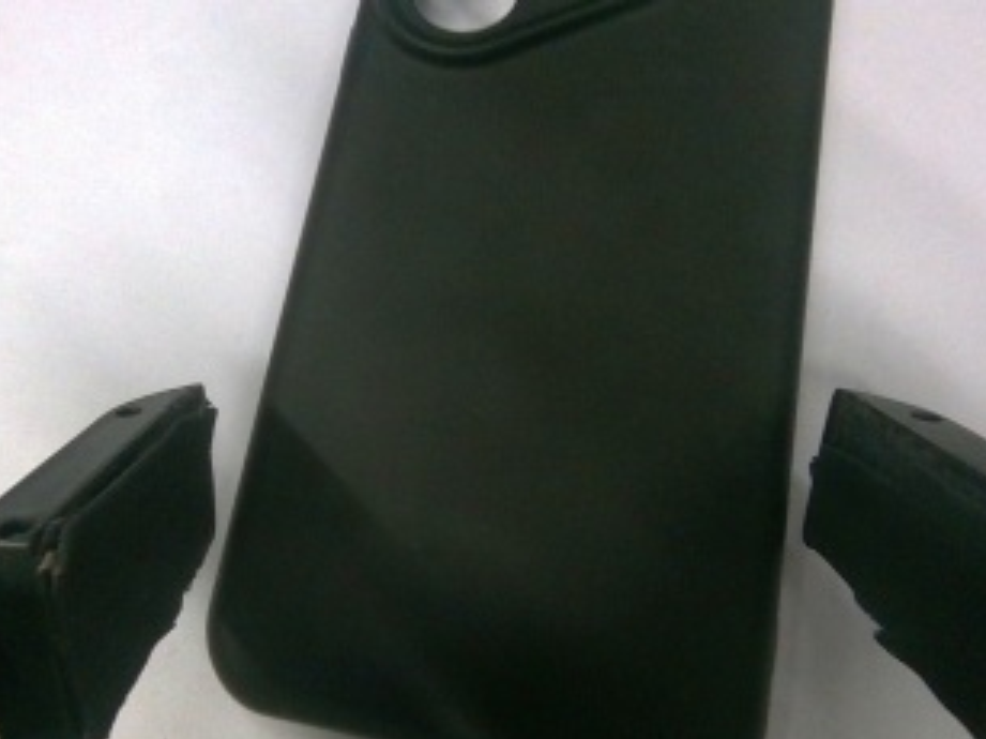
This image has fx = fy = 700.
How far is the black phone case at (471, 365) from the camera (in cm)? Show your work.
Physical size ≈ 6.9 cm
Edge pixels: (277, 348), (795, 395)
Size in pixels = √((795 − 277)² + (395 − 348)²) = 520 px
Depth = focal length × physical size / size in pixels = 700 × 6.9 / 520 = 9.3 cm
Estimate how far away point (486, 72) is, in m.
0.107
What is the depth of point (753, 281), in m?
0.099
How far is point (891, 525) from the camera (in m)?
0.073
